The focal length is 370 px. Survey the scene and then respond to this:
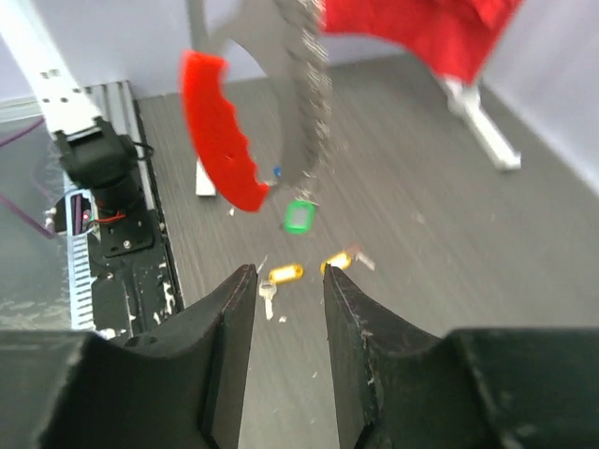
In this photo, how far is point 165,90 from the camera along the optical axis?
77.5 cm

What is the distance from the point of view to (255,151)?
2.112 feet

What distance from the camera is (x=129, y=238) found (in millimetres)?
524

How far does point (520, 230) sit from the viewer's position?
0.57 metres

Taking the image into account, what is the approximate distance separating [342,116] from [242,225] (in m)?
0.31

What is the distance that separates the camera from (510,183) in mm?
628

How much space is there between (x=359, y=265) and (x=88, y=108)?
1.320ft

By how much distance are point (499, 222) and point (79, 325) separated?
624 mm

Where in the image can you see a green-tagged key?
[298, 215]

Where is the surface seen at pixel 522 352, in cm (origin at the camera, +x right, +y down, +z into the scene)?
(2.1, 1.1, 3.3)

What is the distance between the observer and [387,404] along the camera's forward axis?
0.06 metres

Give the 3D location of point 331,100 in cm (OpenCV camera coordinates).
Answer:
(7.4, -25.5, 73.1)

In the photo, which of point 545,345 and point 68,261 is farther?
point 68,261

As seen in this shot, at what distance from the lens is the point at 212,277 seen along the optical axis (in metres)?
0.51

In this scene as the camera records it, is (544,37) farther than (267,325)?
Yes

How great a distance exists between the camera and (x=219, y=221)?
558 millimetres

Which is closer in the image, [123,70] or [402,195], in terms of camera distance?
[402,195]

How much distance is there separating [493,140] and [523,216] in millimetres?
155
